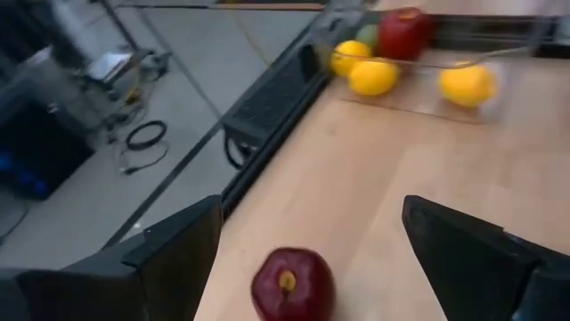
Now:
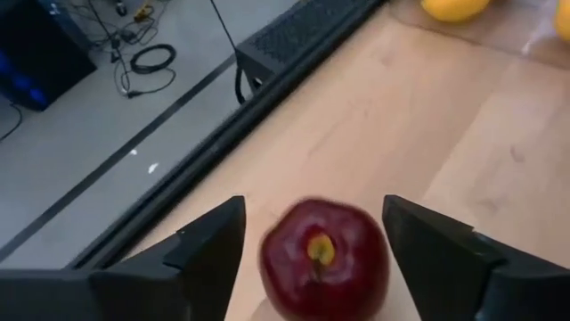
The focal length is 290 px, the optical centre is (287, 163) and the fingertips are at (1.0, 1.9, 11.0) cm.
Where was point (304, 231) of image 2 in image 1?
[276, 270]
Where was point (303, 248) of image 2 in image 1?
[276, 281]
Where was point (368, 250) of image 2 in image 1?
[317, 277]
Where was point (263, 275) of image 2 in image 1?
[254, 303]
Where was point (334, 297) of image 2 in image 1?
[298, 310]
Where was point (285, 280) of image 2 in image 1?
[267, 304]
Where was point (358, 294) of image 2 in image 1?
[314, 307]
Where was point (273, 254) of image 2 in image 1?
[259, 288]
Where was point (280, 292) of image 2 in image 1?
[265, 313]
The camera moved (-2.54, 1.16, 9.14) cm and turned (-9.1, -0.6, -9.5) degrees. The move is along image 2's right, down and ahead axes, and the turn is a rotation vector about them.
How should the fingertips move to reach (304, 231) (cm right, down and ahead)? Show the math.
Same point in image 1: (276, 270)
Lens distortion: small
Without the rotation = (276, 270) rotated by (9.1, 0.6, 9.5) degrees = (266, 217)
Shift in x = 266 − 304 = -38 px
Pixels from centre = 266 − 287 = -21 px
Depth = (focal length × move right − pixels from centre × move ahead) / shift = (290 × (-2.54) − (-21) × 9.14) / (-38) = (-736.6 − (-191.94)) / (-38) = -544.66 / (-38) = 14.3 cm
Right of the camera = (x − centre x) × depth / focal length = (304 − 287) × 14.3 / 290 = 0.8 cm
Down from the camera = (y − centre y) × depth / focal length = (231 − 163) × 14.3 / 290 = 3.4 cm
Offset = (right, down, depth) − fingertips = (0.8, 3.4, 14.3) − (1.0, 1.9, 11.0) = (-0.2, 1.5, 3.3) cm
Is that point where the fingertips would close? no
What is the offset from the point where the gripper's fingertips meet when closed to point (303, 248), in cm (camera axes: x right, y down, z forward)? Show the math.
Same point in image 1: (276, 281)
Lens distortion: small
Without the rotation = (276, 281) rotated by (9.1, 0.6, 9.5) degrees = (265, 227)
Shift in x = 265 − 303 = -38 px
Pixels from centre = 265 − 287 = -22 px
Depth = (focal length × move right − pixels from centre × move ahead) / shift = (290 × (-2.54) − (-22) × 9.14) / (-38) = (-736.6 − (-201.08)) / (-38) = -535.52 / (-38) = 14.1 cm
Right of the camera = (x − centre x) × depth / focal length = (303 − 287) × 14.1 / 290 = 0.8 cm
Down from the camera = (y − centre y) × depth / focal length = (248 − 163) × 14.1 / 290 = 4.1 cm
Offset = (right, down, depth) − fingertips = (0.8, 4.1, 14.1) − (1.0, 1.9, 11.0) = (-0.2, 2.2, 3.1) cm
Is that point where the fingertips would close? no
